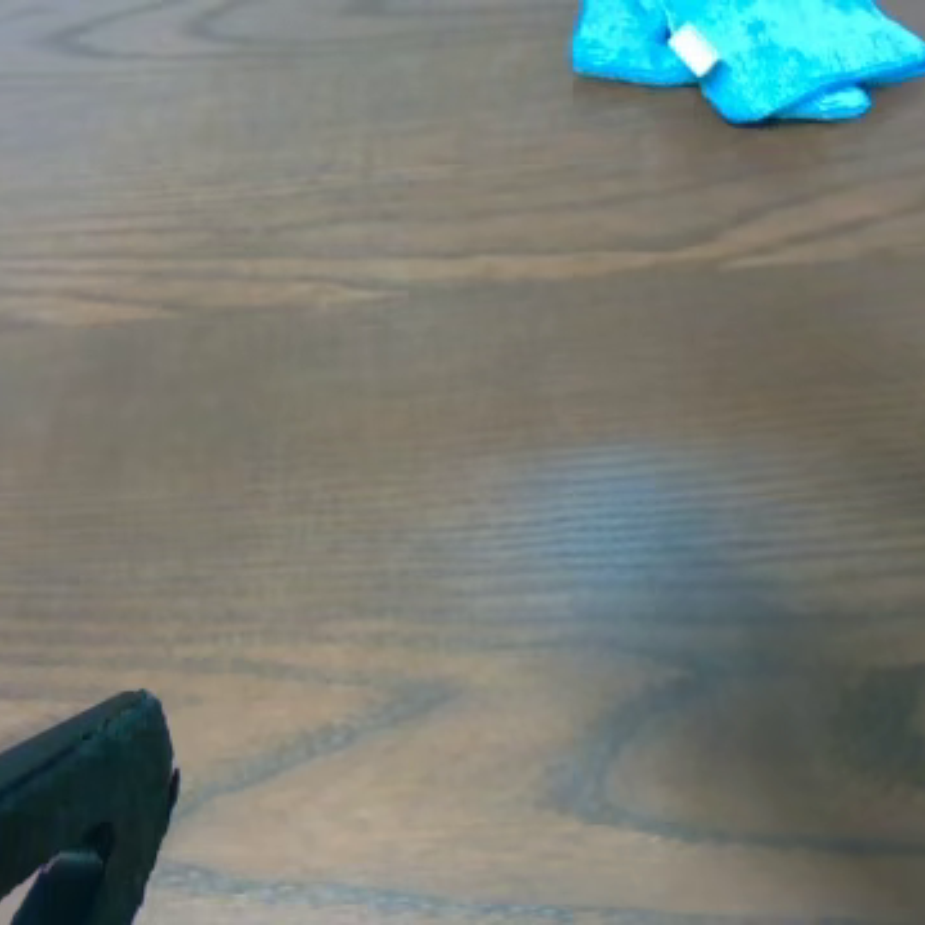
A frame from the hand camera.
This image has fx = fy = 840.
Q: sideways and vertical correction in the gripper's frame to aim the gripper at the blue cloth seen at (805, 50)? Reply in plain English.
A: The sideways and vertical offset from the gripper's axis to the blue cloth seen at (805, 50) is 0.11 metres to the right and 0.08 metres up.
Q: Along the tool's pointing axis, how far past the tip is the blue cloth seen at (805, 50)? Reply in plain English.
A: The fingertips would draw level with the blue cloth seen at (805, 50) after a forward move of 0.36 metres.
